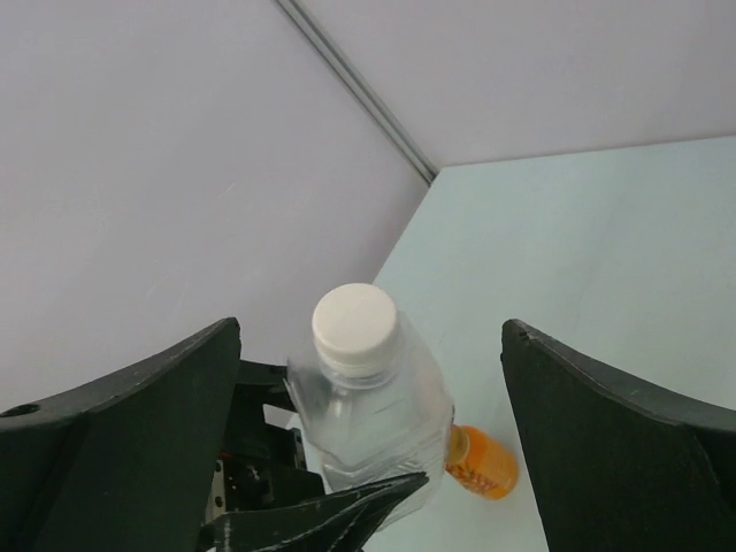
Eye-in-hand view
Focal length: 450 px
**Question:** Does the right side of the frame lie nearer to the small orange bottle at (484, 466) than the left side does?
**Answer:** yes

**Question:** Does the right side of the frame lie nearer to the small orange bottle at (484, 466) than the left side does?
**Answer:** yes

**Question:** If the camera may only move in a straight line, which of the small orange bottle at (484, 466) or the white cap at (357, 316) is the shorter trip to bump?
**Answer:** the white cap

